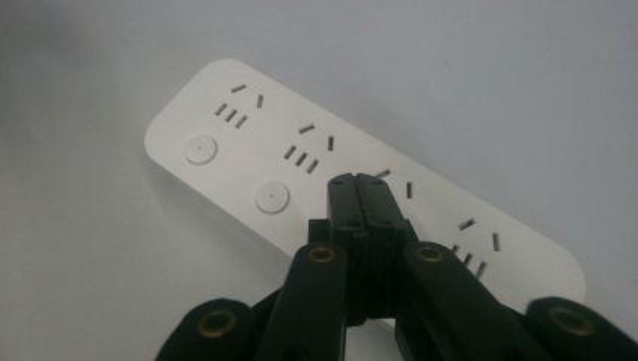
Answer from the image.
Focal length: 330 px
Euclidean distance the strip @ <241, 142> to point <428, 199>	0.090 m
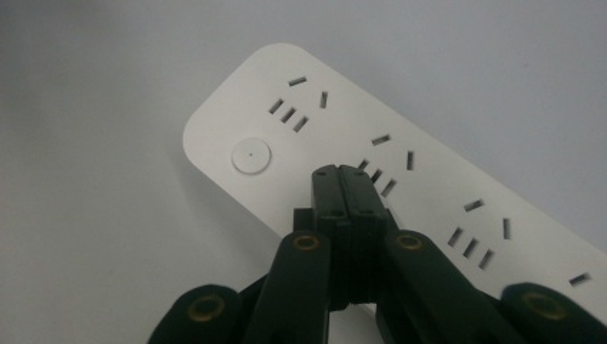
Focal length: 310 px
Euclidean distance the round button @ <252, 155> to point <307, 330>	0.082 m
